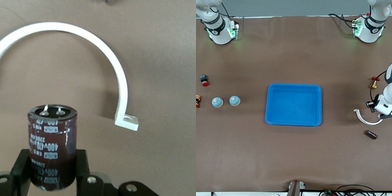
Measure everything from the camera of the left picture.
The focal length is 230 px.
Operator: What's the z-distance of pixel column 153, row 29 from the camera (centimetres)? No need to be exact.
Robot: Estimated at 25 cm.
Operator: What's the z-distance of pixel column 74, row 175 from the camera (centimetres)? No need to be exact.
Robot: Estimated at 14 cm.
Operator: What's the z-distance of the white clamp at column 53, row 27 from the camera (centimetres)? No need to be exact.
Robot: Estimated at 22 cm.
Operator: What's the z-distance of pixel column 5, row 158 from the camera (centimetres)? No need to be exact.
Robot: Estimated at 28 cm.
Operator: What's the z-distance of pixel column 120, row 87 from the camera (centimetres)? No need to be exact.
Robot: Estimated at 24 cm.
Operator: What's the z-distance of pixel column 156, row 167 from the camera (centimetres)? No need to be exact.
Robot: Estimated at 31 cm.
